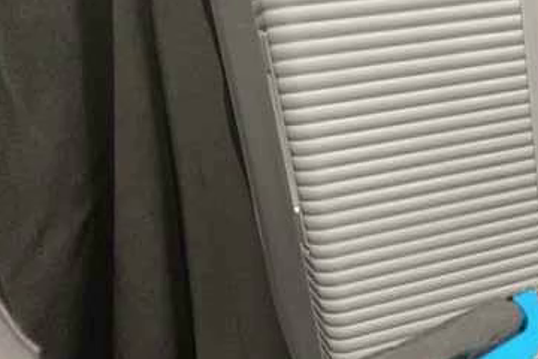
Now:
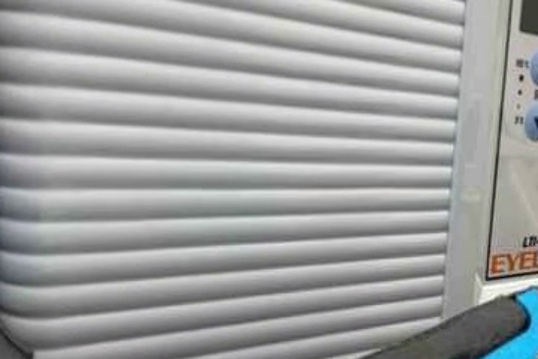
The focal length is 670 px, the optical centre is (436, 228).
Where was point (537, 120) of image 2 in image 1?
out of view
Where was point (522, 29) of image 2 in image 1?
out of view
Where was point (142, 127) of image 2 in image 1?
[328, 19]
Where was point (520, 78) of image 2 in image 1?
out of view
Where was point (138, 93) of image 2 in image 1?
[323, 1]
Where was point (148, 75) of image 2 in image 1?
out of view
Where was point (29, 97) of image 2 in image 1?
[275, 14]
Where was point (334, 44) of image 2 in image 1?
out of view
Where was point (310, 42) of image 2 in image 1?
out of view
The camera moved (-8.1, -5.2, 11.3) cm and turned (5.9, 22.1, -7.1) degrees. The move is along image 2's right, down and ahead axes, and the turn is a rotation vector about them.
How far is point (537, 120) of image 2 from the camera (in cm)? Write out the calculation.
In image 1: out of view, so can't triangulate
Depth ≈ 23.7 cm
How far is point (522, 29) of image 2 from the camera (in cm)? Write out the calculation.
In image 1: out of view, so can't triangulate
Depth ≈ 22.5 cm
